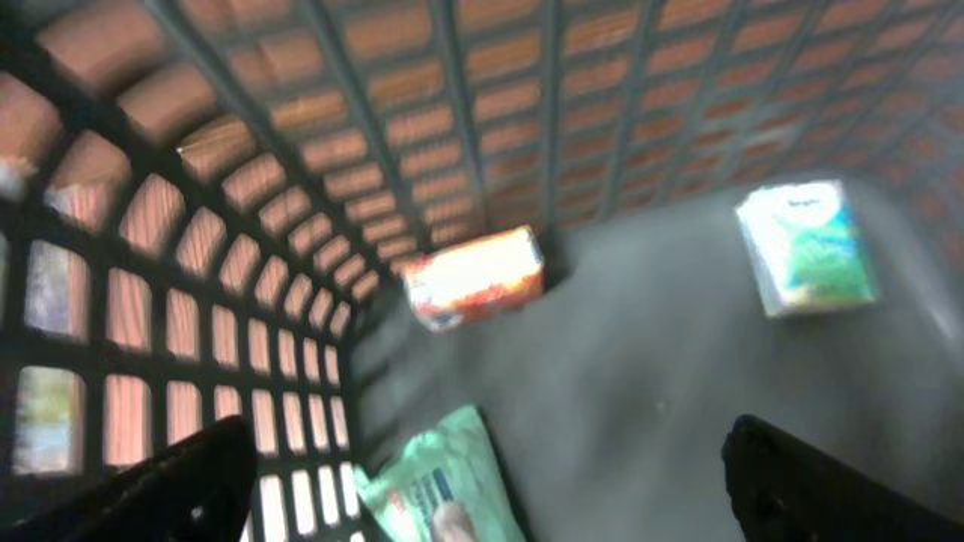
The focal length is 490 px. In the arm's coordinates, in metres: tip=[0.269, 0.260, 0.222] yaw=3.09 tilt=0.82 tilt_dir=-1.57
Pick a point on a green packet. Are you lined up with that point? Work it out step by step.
Green packet: at (433, 497)
Spot straight below the gripper: (500, 452)
Error right in the image ~ -0.033 m
Error up in the image ~ -0.022 m
Image right, in the arm's axes = (cos(yaw), sin(yaw)) = (cos(3.09), sin(3.09)) = (-0.999, 0.052)
Image up, in the arm's axes = (-sin(yaw), cos(yaw)) = (-0.052, -0.999)
Move = error right * image right + error up * image up = -0.033 * (-0.999, 0.052) + (-0.022) * (-0.052, -0.999) = (0.034, 0.020) m
Target = tip + move = (0.269, 0.260) + (0.034, 0.020) = (0.303, 0.280) m
Length of the move = sqrt(0.034**2 + 0.020**2) = 0.039 m
Lined up (within 0.02 m)? 0.039 >= 0.02, so no
